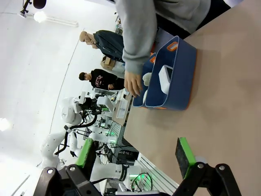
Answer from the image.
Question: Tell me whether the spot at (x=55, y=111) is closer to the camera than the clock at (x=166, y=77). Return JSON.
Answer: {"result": false}

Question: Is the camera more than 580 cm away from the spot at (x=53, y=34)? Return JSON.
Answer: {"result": false}

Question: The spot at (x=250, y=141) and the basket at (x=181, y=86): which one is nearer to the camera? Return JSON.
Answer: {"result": "spot at (x=250, y=141)"}

